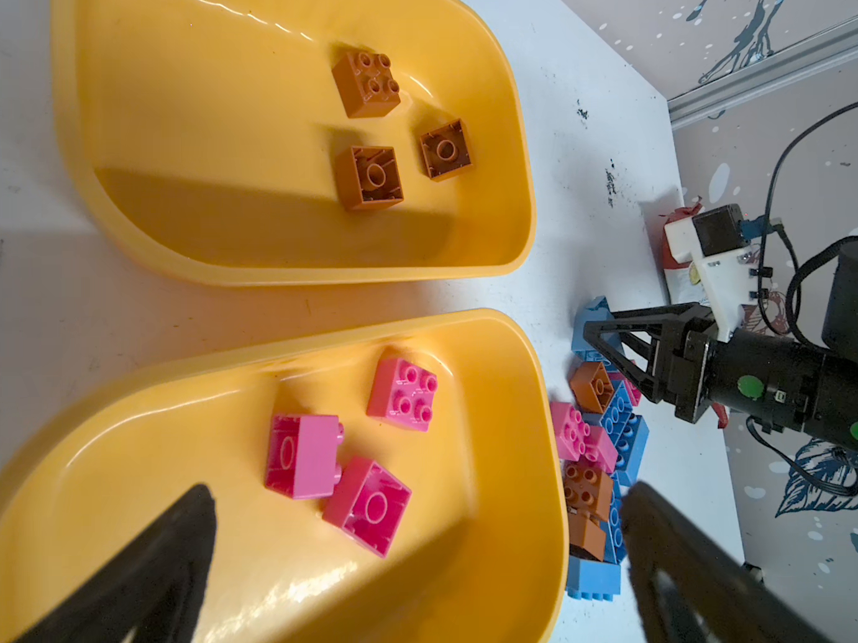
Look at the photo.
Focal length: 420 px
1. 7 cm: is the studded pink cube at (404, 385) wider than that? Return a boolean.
False
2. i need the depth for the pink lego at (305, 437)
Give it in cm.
18.2 cm
